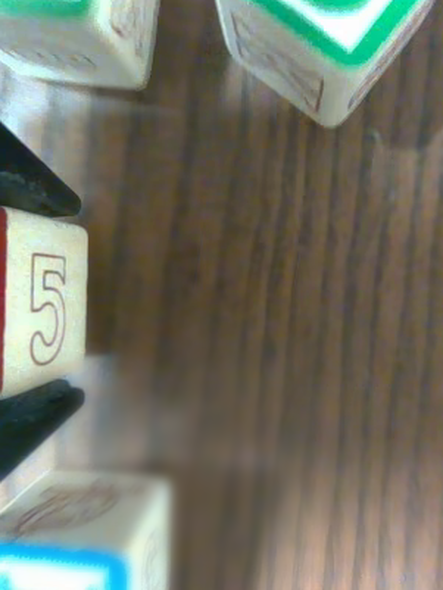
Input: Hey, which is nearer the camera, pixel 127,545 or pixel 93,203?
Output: Pixel 127,545.
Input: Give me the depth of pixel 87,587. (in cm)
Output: 8.1cm.
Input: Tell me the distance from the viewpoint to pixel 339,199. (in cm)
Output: 10.1cm.
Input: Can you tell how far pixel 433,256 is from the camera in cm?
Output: 10.0cm.
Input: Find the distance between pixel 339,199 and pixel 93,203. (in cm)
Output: 5.4cm.
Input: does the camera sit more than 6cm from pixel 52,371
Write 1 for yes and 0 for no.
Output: 1
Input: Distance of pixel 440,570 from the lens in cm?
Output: 10.4cm.
